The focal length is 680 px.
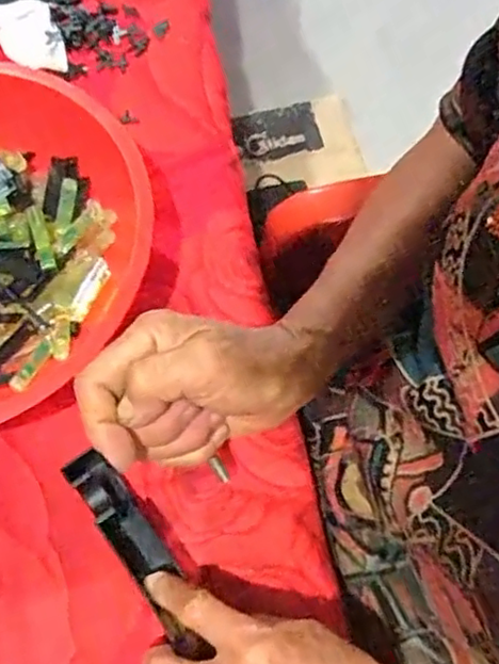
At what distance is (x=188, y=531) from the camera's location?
0.381 m

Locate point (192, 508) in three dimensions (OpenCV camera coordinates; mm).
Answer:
(-34, 101, 387)

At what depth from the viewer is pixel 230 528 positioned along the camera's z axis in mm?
381

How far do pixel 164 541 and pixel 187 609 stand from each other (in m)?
0.061

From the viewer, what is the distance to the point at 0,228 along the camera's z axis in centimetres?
42.5

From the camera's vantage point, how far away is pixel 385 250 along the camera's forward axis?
35.8 cm

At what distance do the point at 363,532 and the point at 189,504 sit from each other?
0.100 meters

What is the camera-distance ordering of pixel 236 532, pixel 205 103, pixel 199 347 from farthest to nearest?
pixel 205 103, pixel 236 532, pixel 199 347

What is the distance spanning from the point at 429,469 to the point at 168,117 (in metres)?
0.325

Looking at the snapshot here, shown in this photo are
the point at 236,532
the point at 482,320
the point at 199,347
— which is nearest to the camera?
the point at 482,320

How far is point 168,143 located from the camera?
1.624 feet

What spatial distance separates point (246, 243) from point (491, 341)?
8.85 inches

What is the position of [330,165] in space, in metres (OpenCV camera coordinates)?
(0.099, -0.212, 0.877)

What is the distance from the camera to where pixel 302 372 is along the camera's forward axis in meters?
0.330

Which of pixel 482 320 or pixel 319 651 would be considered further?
pixel 319 651

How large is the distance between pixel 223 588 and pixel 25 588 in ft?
0.353

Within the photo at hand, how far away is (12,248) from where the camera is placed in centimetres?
41.8

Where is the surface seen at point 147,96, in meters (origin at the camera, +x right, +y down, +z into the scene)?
(-0.080, -0.181, 0.516)

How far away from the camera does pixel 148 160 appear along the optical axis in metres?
0.479

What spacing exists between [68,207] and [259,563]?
25.0cm

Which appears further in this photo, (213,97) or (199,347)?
(213,97)

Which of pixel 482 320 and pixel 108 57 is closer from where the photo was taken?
pixel 482 320

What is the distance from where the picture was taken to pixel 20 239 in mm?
425
